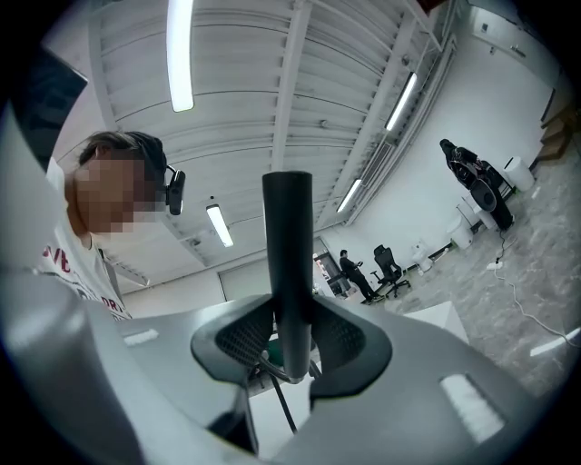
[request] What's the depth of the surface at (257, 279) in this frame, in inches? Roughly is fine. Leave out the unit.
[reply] 140
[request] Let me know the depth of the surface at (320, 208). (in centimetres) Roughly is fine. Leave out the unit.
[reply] 383
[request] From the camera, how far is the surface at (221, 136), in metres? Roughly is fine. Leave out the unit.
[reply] 1.32
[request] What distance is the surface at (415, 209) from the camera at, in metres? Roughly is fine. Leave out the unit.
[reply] 2.78
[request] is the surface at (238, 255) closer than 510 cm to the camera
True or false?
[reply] true
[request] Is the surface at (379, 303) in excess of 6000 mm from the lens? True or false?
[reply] false
